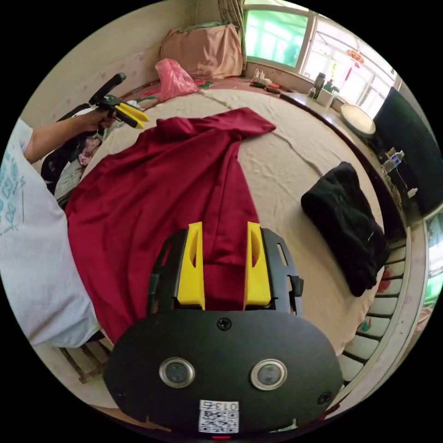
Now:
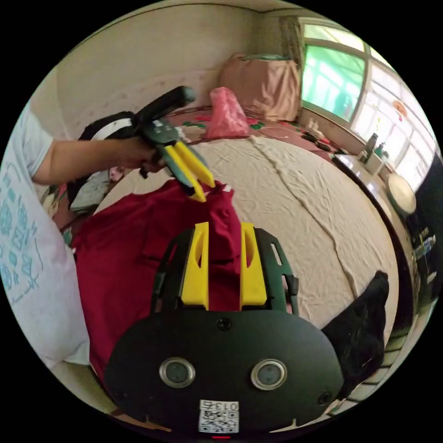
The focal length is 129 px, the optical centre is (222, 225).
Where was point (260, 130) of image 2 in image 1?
[209, 87]
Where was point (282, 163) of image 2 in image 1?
[232, 102]
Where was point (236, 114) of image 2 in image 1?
[182, 77]
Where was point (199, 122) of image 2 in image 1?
[149, 96]
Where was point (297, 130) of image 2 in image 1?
[245, 82]
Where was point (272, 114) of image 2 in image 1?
[217, 72]
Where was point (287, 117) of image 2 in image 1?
[233, 73]
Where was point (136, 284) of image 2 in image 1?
[130, 209]
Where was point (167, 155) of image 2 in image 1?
moved
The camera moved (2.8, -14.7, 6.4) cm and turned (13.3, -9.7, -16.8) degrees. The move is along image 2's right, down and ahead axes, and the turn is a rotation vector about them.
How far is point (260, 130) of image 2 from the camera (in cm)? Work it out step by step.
In image 1: (209, 87)
Lens distortion: too large to triangulate
Estimated depth ≈ 83.4 cm
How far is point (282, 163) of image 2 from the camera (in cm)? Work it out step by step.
In image 1: (232, 102)
Lens distortion: too large to triangulate
Estimated depth ≈ 42.5 cm
